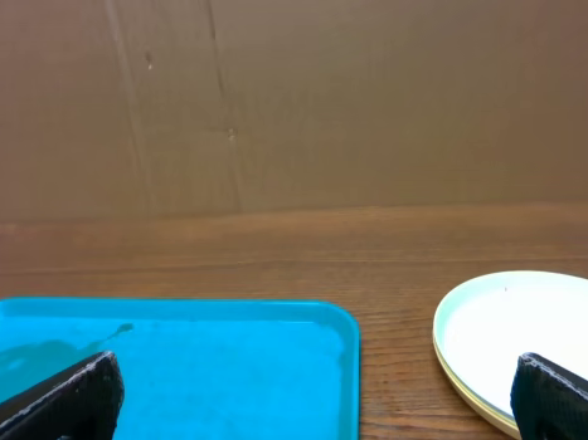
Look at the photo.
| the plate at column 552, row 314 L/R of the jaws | right |
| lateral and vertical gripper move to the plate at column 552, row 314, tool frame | right: 0.212 m and down: 0.154 m |
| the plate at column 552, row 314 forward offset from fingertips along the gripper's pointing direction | 0.228 m |
